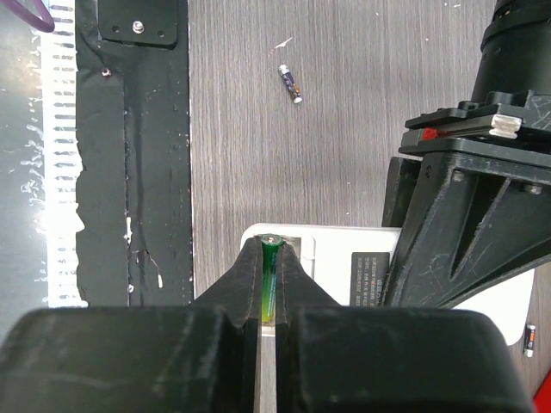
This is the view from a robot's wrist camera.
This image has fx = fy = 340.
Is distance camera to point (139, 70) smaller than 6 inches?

No.

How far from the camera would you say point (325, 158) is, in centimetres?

Looks like 37.6 centimetres.

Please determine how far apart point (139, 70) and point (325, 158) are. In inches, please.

Somewhere around 8.2 inches.

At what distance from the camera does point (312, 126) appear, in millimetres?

Estimated at 371 millimetres.

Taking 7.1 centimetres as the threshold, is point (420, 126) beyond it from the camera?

Yes.

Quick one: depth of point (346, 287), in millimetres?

Estimated at 152 millimetres.

